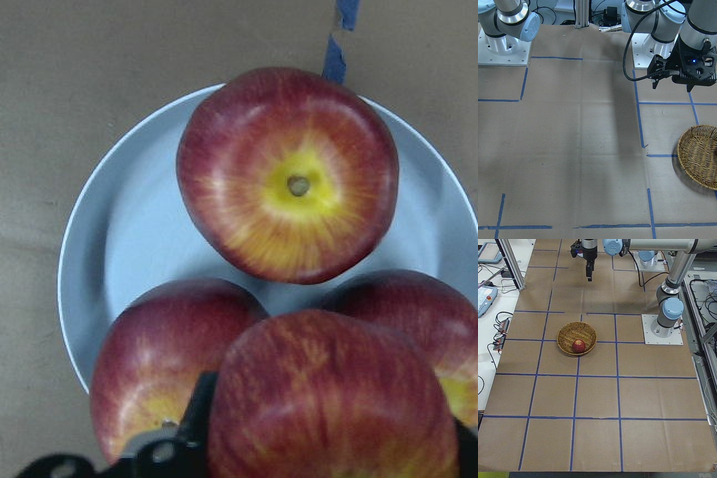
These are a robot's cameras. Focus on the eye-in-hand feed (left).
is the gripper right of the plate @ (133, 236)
Yes.
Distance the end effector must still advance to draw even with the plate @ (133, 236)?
7.1 centimetres along the approach axis.
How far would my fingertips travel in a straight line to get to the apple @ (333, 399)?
5.6 centimetres from the fingertips.
